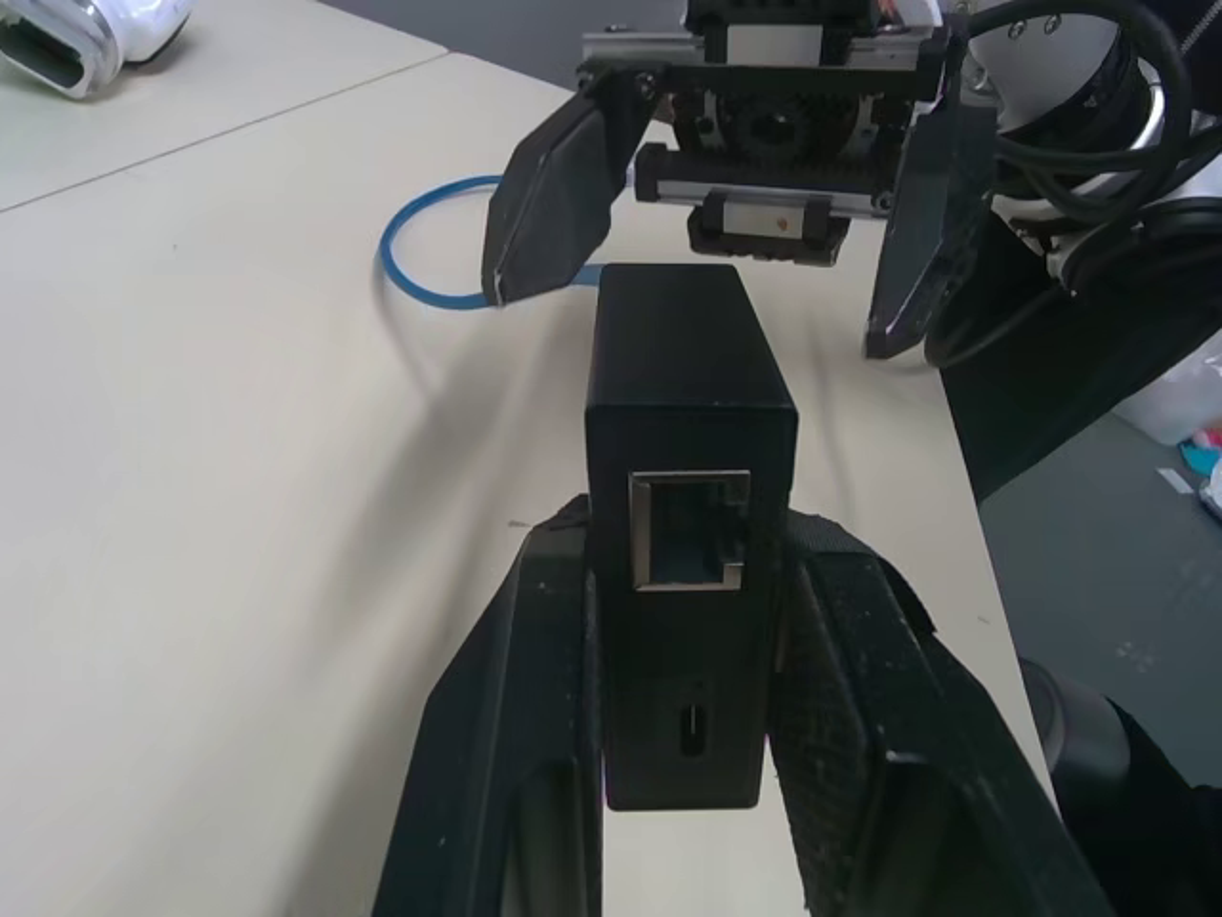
real length of the small black box located at (690, 411)?
Answer:
7.3 cm
would the small black box located at (690, 411) be more than 3 cm across
(yes/no)
Answer:
No
Please tell me the depth of the small black box located at (690, 411) as seen from the camera.
Answer:
7.2 cm
